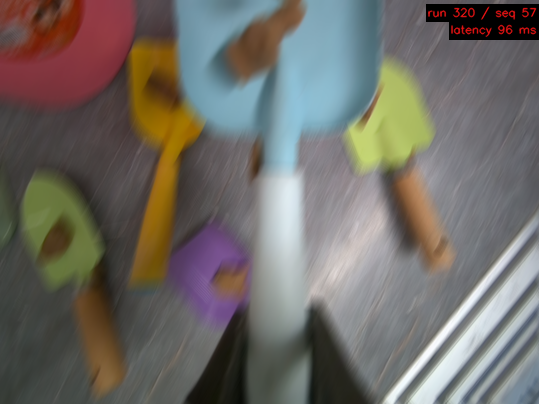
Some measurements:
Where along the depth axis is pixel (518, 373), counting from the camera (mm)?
Its depth is about 223mm.
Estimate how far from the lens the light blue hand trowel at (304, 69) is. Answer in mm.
The camera is 82mm from the light blue hand trowel at (304, 69).
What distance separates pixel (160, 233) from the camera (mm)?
It's about 185mm away.
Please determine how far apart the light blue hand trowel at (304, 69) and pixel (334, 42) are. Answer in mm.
approx 14mm
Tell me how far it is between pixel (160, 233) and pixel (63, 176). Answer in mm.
Straight line: 129mm.
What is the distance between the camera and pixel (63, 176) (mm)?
About 226mm from the camera.
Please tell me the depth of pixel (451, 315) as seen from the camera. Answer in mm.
Estimated at 223mm.
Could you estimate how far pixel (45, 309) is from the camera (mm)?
233mm, roughly.
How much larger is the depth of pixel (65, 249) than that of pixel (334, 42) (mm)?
Pixel (65, 249) sits 142mm further back.
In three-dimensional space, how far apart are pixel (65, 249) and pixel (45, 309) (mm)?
62mm
